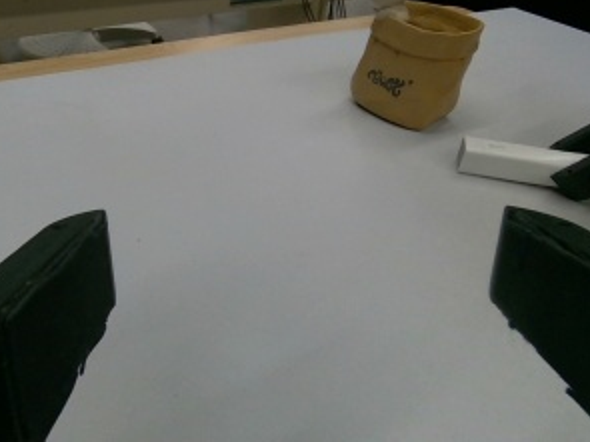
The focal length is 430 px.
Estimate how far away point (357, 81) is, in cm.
35.2
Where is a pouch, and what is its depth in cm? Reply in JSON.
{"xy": [415, 61], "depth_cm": 30.7}
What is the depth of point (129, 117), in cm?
34.1
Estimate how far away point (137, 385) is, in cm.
17.2
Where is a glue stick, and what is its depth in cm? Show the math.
Pixel: (509, 159)
Edges: (518, 183), (524, 145)
Span in pixels = sqrt((524 - 518)**2 + (183 - 145)**2) = 38 px
Real span ~ 2.5 cm
Distance from the camera = focal length * real span / span in pixels = 430 * 2.5 / 38 = 28.3 cm
